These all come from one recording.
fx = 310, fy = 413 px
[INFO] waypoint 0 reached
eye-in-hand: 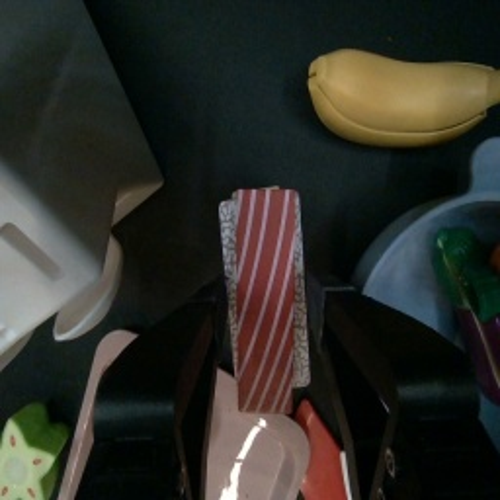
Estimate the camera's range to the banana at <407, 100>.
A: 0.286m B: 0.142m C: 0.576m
B: 0.142m
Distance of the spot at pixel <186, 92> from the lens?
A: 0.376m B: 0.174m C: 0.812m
B: 0.174m
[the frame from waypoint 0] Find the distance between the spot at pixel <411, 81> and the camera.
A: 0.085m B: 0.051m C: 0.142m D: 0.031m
C: 0.142m
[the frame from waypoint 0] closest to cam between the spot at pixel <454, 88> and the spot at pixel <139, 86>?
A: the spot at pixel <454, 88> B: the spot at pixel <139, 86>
A: the spot at pixel <454, 88>
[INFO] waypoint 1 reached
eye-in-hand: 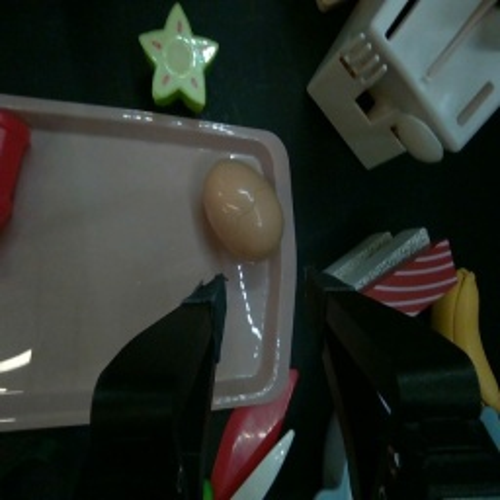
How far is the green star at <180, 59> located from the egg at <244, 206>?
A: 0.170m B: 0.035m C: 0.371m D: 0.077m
D: 0.077m
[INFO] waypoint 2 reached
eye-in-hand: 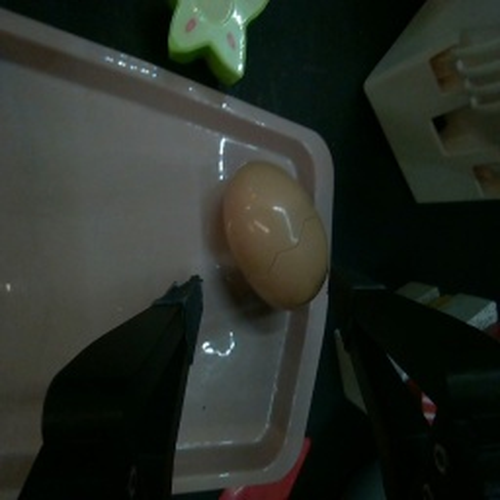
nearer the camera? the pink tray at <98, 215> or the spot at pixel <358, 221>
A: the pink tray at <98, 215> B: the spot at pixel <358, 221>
A: the pink tray at <98, 215>
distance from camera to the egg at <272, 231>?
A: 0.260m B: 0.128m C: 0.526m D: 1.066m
B: 0.128m
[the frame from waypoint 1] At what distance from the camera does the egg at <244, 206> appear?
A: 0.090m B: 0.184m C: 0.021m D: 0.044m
B: 0.184m
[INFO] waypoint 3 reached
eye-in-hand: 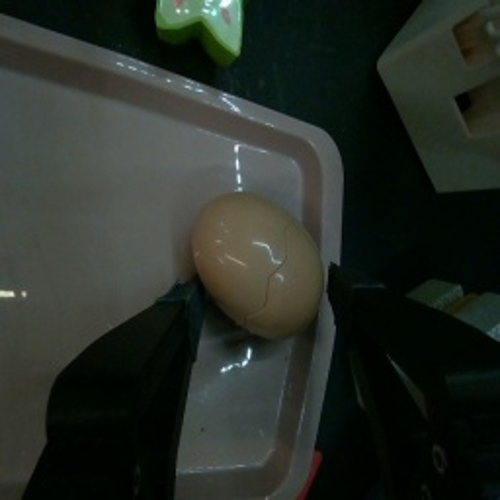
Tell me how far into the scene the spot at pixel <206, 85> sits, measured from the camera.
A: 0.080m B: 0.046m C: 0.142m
C: 0.142m
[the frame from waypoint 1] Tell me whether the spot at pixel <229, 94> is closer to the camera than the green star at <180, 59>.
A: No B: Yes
A: No
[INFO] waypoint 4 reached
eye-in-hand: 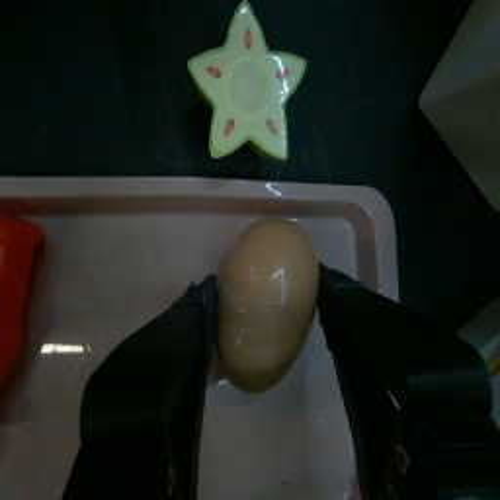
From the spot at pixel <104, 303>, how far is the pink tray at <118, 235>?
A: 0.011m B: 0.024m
B: 0.024m
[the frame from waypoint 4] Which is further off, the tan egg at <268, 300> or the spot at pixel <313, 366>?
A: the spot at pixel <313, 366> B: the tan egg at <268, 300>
A: the spot at pixel <313, 366>
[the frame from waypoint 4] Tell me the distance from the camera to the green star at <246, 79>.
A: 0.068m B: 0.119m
B: 0.119m
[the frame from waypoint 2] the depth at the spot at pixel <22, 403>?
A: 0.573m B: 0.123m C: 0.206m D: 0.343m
B: 0.123m
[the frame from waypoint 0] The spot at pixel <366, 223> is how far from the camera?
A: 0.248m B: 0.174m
B: 0.174m
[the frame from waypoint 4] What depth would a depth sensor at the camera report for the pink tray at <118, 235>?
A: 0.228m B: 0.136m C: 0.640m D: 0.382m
B: 0.136m
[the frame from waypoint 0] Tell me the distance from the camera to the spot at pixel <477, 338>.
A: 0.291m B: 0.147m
B: 0.147m
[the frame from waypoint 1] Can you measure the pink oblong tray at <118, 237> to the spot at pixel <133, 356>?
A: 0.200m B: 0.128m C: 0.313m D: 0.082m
B: 0.128m
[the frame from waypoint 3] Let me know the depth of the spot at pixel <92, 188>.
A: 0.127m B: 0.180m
A: 0.127m
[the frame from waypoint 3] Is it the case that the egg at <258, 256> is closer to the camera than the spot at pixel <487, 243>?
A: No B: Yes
B: Yes
